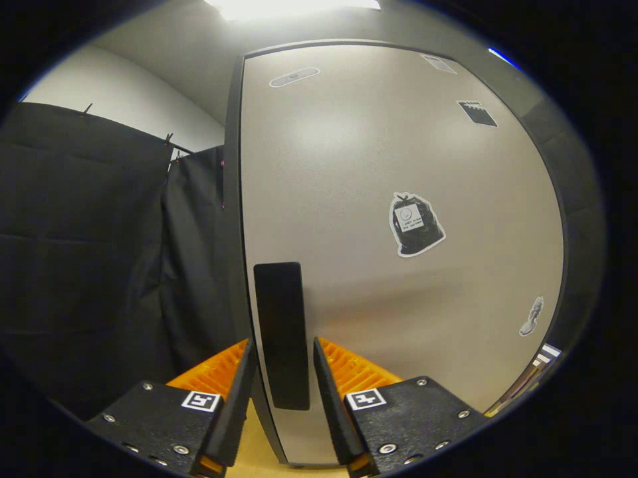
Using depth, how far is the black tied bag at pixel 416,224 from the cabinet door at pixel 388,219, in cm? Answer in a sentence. The segment joining the black tied bag at pixel 416,224 and the cabinet door at pixel 388,219 has a length of 2.3cm.
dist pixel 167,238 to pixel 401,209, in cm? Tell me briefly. A string stretched from pixel 167,238 to pixel 401,209 would measure 85.7cm.
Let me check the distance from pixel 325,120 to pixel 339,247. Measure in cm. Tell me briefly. Measured point to point, pixel 325,120 and pixel 339,247 are 14.1cm apart.
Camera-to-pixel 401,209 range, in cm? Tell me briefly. The distance from the camera to pixel 401,209 is 16.1cm.
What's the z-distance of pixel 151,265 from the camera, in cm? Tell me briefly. From the lens, pixel 151,265 is about 62.9cm away.
